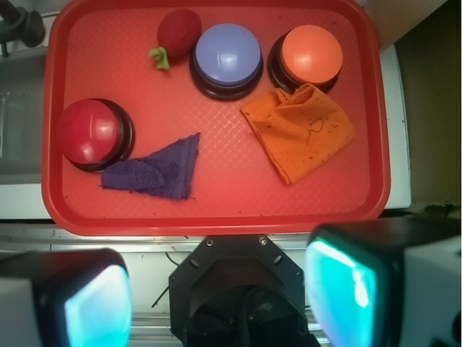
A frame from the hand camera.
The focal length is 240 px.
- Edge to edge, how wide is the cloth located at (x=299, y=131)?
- 9.3 centimeters
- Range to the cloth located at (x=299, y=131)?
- 26.3 centimeters
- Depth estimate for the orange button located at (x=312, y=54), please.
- 25.3 centimeters
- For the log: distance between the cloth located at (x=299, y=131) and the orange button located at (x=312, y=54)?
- 8.4 centimeters
